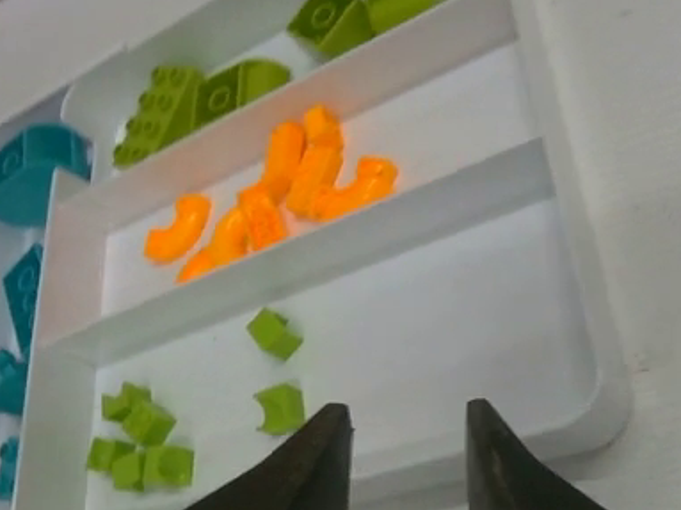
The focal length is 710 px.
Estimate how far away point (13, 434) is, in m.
0.383
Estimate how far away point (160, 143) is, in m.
0.367
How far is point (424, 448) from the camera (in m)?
0.257
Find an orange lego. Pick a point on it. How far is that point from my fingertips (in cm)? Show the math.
Where the fingertips would meet: at (407, 417), depth ≈ 14.9 cm
Orange lego: at (166, 242), depth ≈ 35.6 cm
Ahead = object depth - fingertip depth = 35.6 - 14.9 = 20.7 cm
Right of the fingertips ≈ -13.0 cm
Down from the fingertips ≈ -6.2 cm
Total distance = √(ahead² + right² + down²) = √(20.7² + (-13.0)² + (-6.2)²) = 25.2 cm
